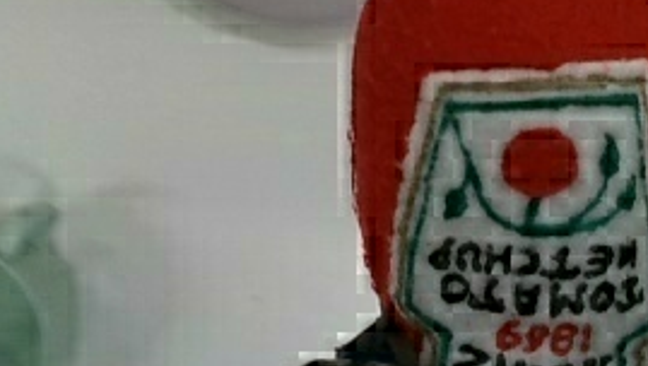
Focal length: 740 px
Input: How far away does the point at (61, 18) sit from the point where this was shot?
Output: 506 millimetres or so.
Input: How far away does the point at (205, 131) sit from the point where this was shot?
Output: 484 millimetres or so.
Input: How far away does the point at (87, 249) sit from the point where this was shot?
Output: 483 millimetres or so.
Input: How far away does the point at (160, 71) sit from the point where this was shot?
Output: 491 millimetres or so.
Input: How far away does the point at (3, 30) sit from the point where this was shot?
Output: 511 millimetres or so.
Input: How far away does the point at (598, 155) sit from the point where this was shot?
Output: 127 millimetres or so.
